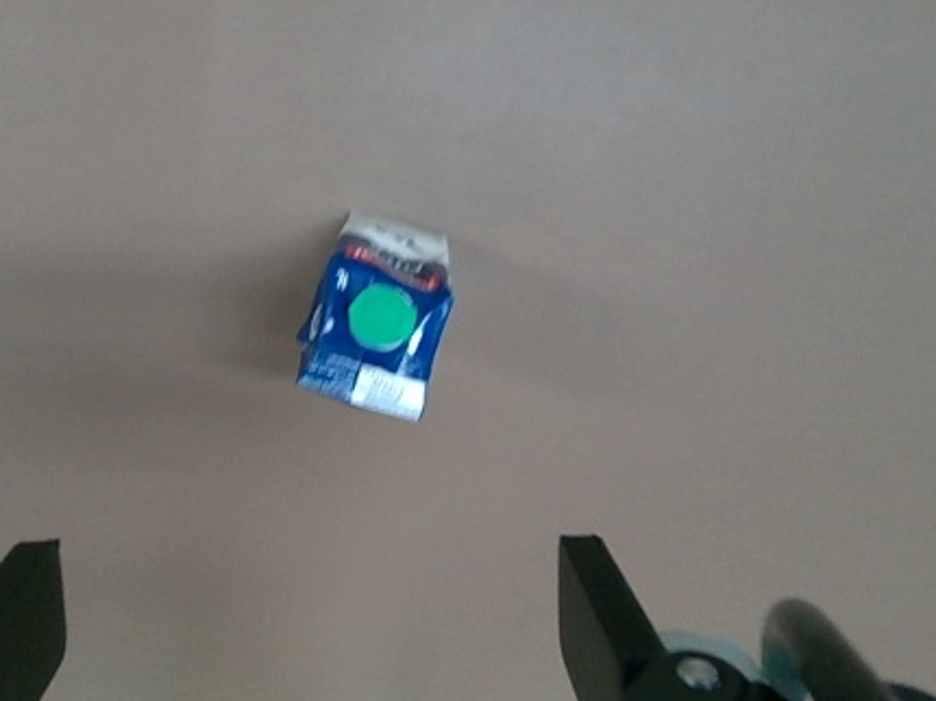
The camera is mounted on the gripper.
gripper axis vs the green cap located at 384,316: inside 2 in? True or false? true
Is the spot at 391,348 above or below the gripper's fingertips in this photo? above
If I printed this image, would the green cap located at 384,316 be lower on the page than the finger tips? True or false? false
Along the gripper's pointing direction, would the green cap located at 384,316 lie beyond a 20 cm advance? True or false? true
